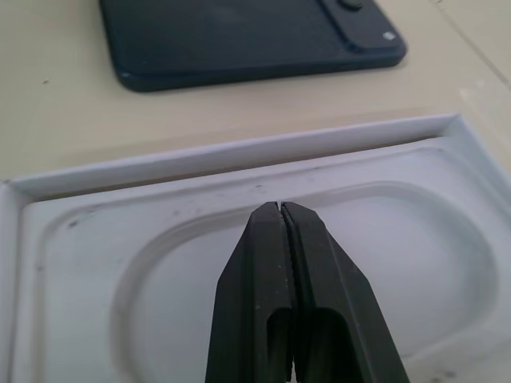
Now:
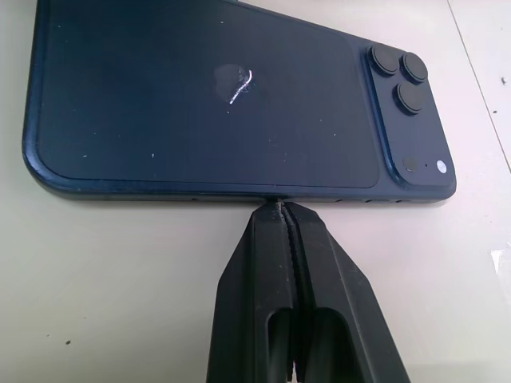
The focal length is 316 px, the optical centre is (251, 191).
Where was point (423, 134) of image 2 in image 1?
[370, 21]
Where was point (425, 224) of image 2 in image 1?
[391, 80]
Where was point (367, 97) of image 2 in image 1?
[317, 7]
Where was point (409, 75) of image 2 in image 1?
out of view
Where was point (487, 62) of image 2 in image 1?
out of view
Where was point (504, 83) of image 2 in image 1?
out of view
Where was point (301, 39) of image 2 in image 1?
out of view
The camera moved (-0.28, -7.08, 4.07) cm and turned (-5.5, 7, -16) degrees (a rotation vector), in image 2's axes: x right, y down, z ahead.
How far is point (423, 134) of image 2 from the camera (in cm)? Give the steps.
In image 1: (370, 21)
Lens distortion: small
Corrected for the turn = (370, 21) rotated by (5.5, -7, 16) degrees = (379, 25)
Parallax in y = 25 - 134 = -109 px
Pixels from centre = 25 - 191 = -166 px
Depth = (focal length * move down - pixels from centre * move ahead) / parallax = (316 * (-7.08) - (-166) * 4.07) / (-109) = (-2237.28 - (-675.62)) / (-109) = -1561.66 / (-109) = 14.3 cm
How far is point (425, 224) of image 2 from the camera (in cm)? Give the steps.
In image 1: (391, 80)
Lens distortion: small
Corrected for the turn = (391, 80) rotated by (5.5, -7, 16) degrees = (379, 89)
Parallax in y = 89 - 224 = -135 px
Pixels from centre = 89 - 191 = -102 px
Depth = (focal length * move down - pixels from centre * move ahead) / parallax = (316 * (-7.08) - (-102) * 4.07) / (-135) = (-2237.28 - (-415.14)) / (-135) = -1822.14 / (-135) = 13.5 cm
